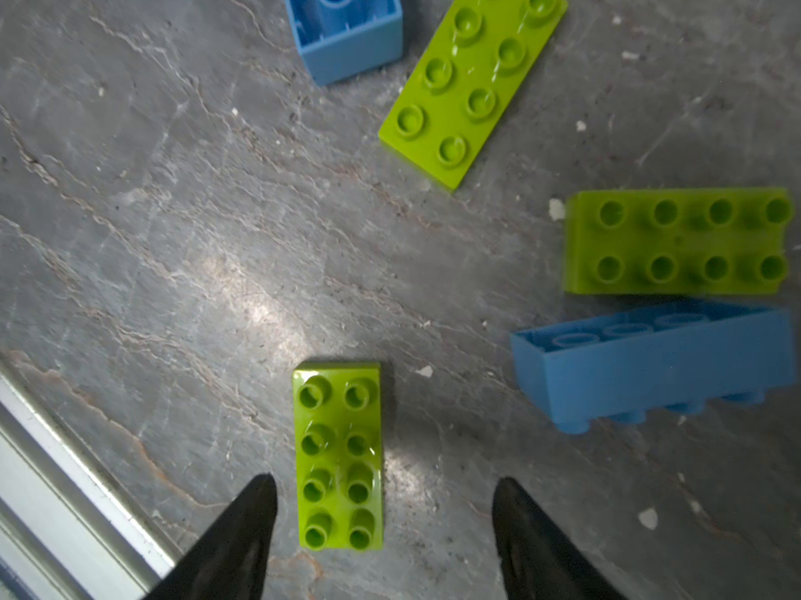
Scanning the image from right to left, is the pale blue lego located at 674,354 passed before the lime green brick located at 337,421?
yes
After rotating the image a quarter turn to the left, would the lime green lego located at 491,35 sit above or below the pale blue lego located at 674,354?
below
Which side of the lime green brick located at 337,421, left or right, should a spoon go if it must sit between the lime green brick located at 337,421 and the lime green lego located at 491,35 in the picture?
right
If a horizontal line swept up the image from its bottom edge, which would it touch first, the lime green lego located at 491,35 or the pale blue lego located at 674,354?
the pale blue lego
